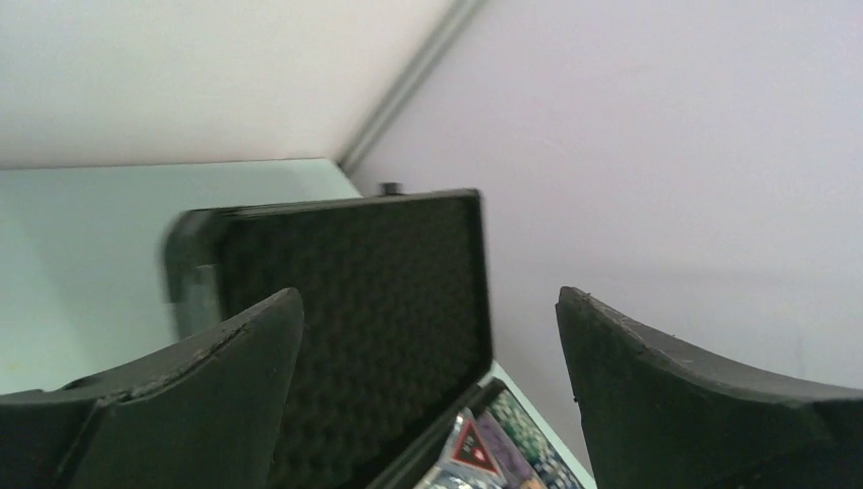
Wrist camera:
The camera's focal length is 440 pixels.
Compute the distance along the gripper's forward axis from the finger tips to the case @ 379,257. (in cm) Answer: 13.0 centimeters
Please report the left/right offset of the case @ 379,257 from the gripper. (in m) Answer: left: 0.041 meters
